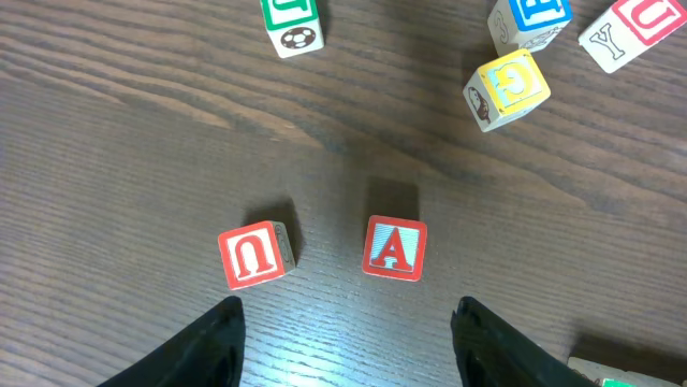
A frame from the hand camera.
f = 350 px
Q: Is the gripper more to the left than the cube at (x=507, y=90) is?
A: Yes
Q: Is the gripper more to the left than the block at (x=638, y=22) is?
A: Yes
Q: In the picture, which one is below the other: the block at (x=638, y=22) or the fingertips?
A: The fingertips
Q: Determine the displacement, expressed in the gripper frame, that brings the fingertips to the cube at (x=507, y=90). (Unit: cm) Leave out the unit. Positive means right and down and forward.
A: 8.6, -4.0, 11.8
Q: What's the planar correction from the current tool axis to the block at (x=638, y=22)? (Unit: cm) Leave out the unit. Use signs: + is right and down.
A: 15.6, -7.3
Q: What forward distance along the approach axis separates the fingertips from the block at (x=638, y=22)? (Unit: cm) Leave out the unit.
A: 13.5
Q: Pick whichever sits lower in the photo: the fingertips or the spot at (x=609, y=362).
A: The spot at (x=609, y=362)
